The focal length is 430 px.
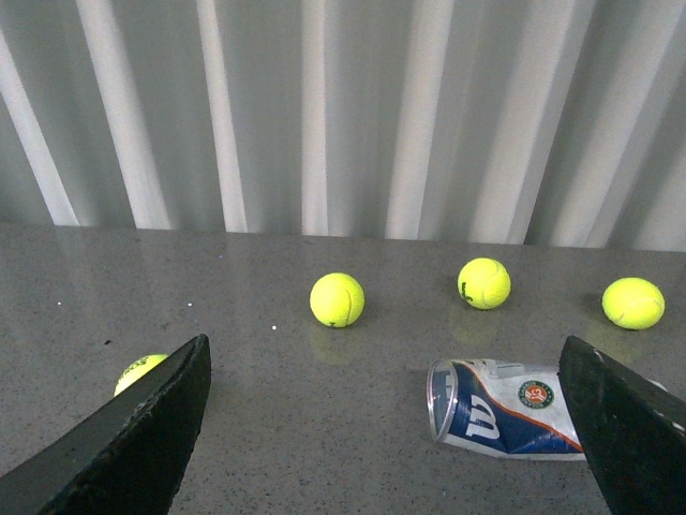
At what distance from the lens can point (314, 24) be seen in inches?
22.43

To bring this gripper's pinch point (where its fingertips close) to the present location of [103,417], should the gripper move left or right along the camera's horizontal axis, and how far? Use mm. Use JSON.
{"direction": "left", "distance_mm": 49}

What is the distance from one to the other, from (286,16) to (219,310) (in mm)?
408

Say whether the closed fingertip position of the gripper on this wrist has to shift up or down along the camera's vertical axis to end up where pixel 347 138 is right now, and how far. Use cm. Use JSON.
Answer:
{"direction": "up", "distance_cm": 21.5}

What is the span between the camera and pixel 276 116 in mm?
660

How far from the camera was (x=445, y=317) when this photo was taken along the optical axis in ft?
1.869

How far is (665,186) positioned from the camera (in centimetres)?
70.5

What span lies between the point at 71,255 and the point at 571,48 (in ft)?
2.617

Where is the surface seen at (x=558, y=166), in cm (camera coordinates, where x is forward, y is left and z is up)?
(70.8, -36.1, 16.1)

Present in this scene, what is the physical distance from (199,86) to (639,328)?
695 millimetres

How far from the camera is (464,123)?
66.0 cm

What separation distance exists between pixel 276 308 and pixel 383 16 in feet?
1.386

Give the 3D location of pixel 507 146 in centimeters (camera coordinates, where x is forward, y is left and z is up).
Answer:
(67.4, -26.1, 18.5)

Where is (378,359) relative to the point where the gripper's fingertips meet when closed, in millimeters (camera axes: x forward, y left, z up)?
(393, -33, -90)

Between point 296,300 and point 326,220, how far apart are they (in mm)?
196

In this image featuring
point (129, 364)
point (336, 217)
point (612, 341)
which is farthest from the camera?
point (336, 217)

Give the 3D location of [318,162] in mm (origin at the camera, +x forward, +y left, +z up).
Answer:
(677, 37, 159)

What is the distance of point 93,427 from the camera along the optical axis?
6.9 centimetres

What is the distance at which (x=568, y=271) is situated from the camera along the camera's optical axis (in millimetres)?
690

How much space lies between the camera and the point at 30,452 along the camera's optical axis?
1.227 feet

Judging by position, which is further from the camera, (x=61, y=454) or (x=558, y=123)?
(x=558, y=123)

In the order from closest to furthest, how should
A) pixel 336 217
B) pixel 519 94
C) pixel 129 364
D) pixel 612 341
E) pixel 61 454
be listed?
pixel 61 454 → pixel 129 364 → pixel 612 341 → pixel 519 94 → pixel 336 217

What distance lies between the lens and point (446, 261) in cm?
69.8

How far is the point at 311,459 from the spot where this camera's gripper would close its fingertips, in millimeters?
320

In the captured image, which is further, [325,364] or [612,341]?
[612,341]

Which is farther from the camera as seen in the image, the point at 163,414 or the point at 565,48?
the point at 565,48

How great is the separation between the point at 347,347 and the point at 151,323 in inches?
9.69
